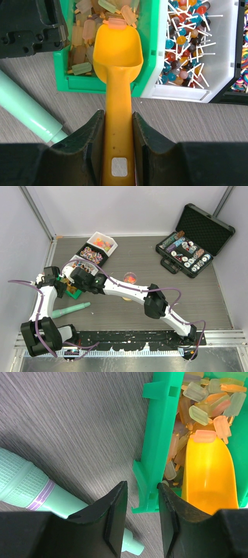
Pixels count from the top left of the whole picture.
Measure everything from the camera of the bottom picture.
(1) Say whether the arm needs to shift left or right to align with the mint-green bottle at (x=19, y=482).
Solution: Left.
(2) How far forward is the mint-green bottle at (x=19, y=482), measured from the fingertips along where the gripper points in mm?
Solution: About 6 mm.
